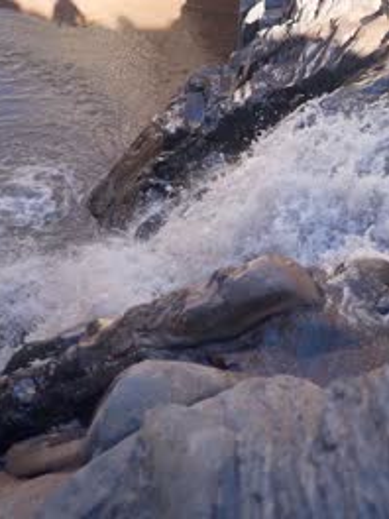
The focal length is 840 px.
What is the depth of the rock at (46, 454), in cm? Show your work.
Endpoints: (4, 464), (88, 445)
Real size ≈ 34.2 cm
Size in pixels = sqrt((88 - 4)^2 + (464 - 445)^2) = 86 px
Depth = focal length * real size / size in pixels = 840 * 34.2 / 86 = 334.0 cm
